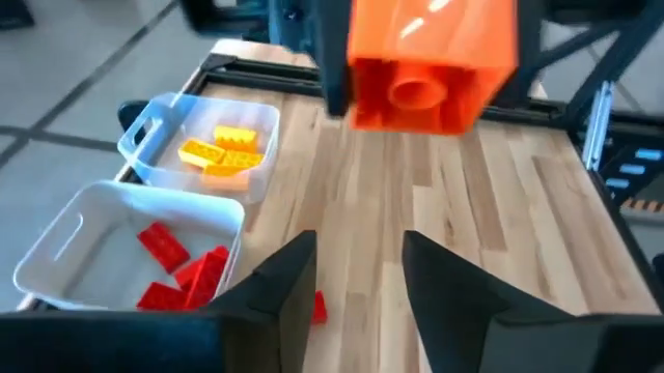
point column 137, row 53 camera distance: 89.6 inches.
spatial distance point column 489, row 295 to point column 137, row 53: 109.2 inches.
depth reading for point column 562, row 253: 18.5 inches.
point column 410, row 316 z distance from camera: 15.6 inches.
